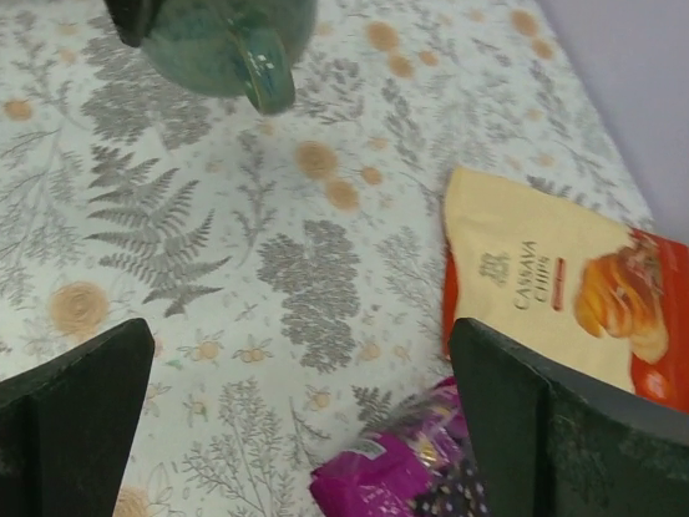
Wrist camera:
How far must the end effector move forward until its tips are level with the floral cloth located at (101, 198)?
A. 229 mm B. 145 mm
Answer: A.
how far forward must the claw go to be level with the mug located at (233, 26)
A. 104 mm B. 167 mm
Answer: B.
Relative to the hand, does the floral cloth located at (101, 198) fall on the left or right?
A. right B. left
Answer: B.
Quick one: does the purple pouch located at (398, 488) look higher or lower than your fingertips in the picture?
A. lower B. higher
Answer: A.
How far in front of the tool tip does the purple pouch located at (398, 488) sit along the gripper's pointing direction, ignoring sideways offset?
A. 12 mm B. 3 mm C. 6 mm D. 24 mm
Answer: D.
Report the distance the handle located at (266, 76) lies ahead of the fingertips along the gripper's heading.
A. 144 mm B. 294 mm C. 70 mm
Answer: A.
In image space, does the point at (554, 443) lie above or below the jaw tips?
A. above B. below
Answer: B.
